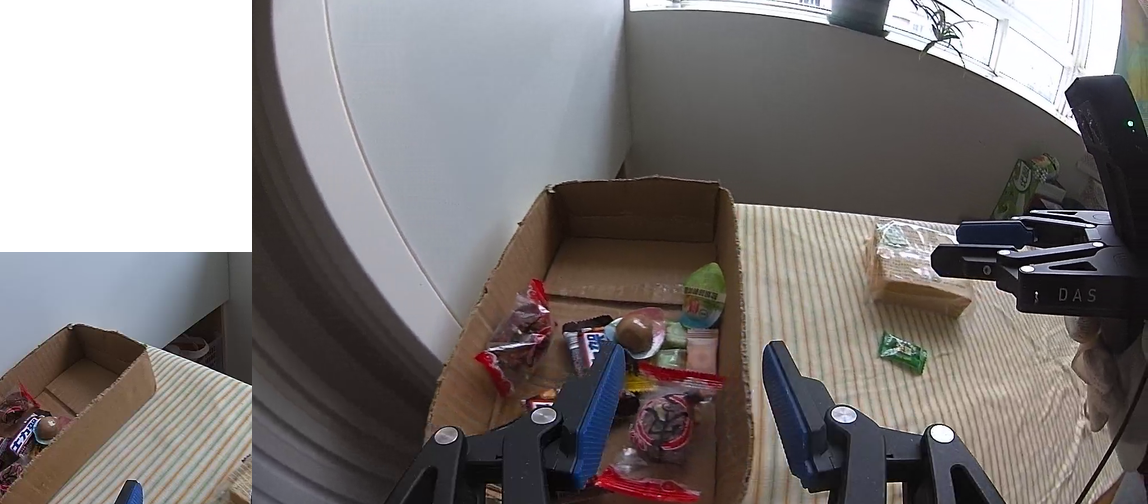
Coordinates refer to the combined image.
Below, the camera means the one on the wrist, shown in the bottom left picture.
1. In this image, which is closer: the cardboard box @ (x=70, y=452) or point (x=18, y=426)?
cardboard box @ (x=70, y=452)
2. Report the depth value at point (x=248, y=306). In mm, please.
667
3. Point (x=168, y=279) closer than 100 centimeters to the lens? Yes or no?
yes
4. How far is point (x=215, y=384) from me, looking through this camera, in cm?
29.4
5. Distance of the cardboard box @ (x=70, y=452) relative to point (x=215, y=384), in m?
0.176
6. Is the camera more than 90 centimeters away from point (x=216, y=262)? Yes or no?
no
